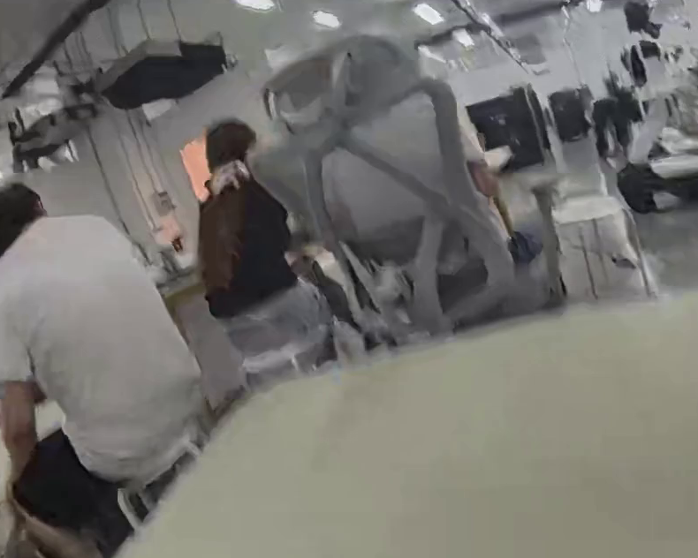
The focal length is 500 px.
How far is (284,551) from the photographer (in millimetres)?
590

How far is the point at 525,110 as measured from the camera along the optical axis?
648.1 cm

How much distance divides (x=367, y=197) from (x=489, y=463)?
70.5 cm

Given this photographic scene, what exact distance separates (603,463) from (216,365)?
2.250 m

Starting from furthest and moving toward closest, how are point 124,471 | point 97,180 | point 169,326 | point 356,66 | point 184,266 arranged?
point 97,180 → point 184,266 → point 169,326 → point 124,471 → point 356,66

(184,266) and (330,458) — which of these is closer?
(330,458)

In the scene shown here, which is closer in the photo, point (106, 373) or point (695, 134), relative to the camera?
point (106, 373)

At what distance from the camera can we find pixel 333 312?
5.468 feet

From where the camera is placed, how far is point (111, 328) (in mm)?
1206

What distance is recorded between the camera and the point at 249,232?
1537mm

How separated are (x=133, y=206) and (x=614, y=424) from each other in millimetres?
7769

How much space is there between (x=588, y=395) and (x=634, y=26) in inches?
134.64

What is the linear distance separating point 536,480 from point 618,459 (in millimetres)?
99

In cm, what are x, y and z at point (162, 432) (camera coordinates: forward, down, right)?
(122.1, 35.5, -49.4)

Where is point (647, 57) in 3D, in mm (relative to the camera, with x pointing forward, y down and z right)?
(2793, -1596, 1799)

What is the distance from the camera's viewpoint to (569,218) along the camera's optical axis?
185.6cm

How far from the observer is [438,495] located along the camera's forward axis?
0.560 metres

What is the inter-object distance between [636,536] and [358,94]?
2.998ft

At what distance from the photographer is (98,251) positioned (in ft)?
4.167

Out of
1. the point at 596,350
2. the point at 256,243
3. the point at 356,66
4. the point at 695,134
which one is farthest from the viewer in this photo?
the point at 695,134

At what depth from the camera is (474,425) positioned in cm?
67.5

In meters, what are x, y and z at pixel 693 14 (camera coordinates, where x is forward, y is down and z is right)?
(4.146, -3.116, 3.273)

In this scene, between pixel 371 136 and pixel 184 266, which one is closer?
pixel 371 136
